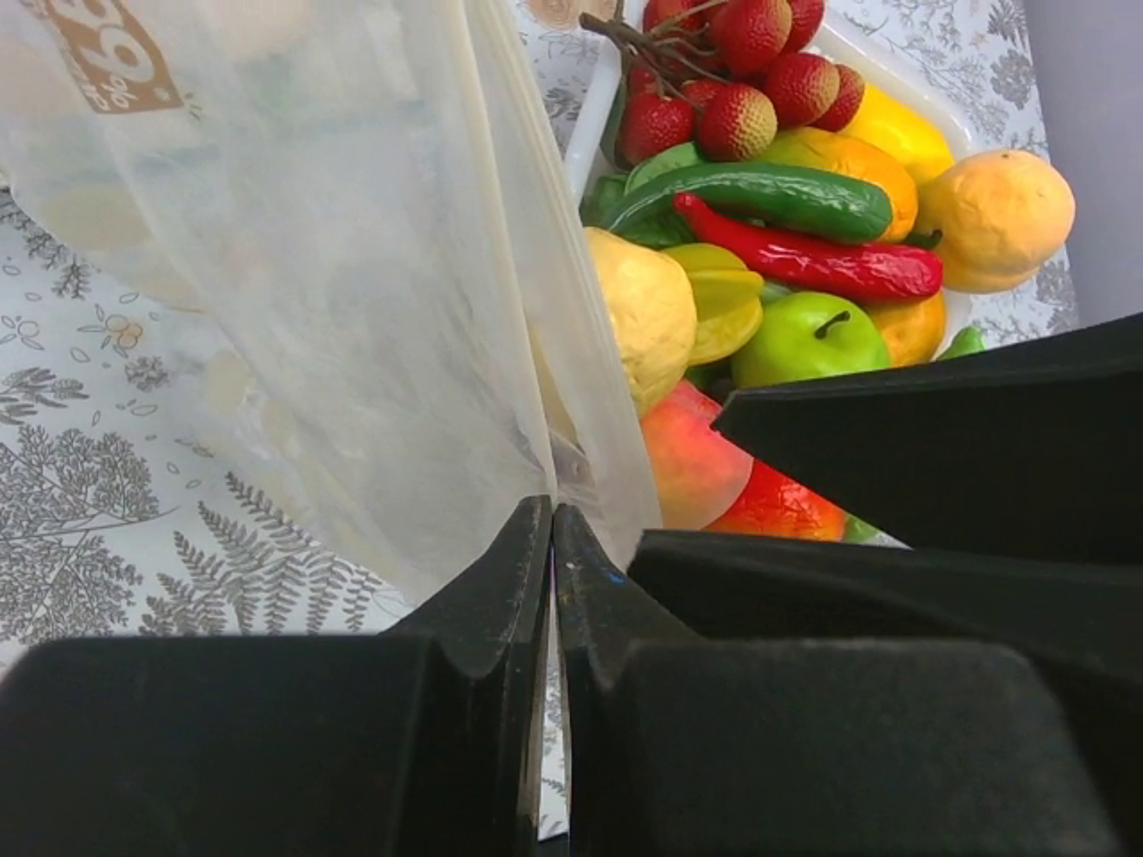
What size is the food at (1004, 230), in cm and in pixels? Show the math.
Real size ~ 7.1 cm
Opposite edges: (968, 160), (1028, 277)
Size in the image = sqrt((1028 - 968)**2 + (277 - 160)**2) = 131 px
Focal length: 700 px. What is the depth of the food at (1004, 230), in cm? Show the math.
Depth = focal length * real size / size in the image = 700 * 7.1 / 131 = 37.9 cm
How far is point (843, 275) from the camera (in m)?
0.366
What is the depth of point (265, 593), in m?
0.357
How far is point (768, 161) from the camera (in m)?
0.372
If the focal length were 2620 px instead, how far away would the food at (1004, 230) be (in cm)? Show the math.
Depth = focal length * real size / size in the image = 2620 * 7.1 / 131 = 142.0 cm
